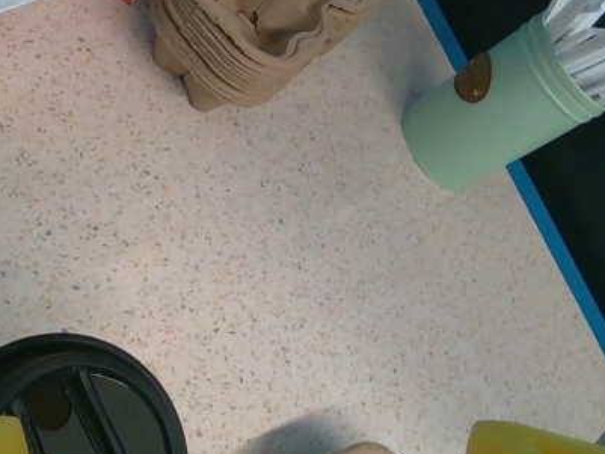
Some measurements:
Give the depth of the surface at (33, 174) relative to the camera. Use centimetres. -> Approximately 32.9 centimetres.
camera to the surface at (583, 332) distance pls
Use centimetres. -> Approximately 68.3 centimetres.
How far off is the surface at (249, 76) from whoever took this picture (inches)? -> Approximately 14.6 inches.
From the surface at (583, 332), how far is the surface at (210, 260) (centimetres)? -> Approximately 48.3 centimetres.
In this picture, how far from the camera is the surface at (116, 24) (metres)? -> Approximately 0.419 metres.
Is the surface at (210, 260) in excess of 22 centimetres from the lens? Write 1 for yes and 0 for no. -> 1
